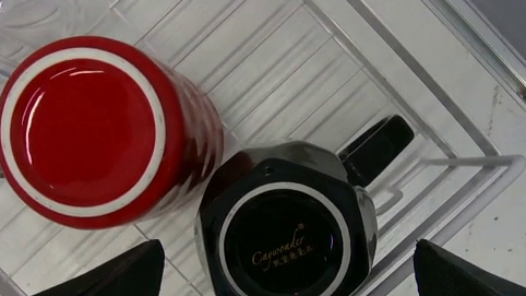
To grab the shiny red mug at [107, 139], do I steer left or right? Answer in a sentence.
To center on the shiny red mug at [107, 139], the arm must translate left.
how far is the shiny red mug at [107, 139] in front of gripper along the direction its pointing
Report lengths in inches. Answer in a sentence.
Along where the gripper points, the separation between its tips and the shiny red mug at [107, 139] is 1.8 inches.
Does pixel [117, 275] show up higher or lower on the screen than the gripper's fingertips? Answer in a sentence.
In the photo, pixel [117, 275] appears lower than the gripper's fingertips.
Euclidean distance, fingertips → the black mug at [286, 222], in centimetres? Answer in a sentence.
The black mug at [286, 222] lies roughly 0.5 centimetres from the fingertips.
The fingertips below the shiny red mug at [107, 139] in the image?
Yes.
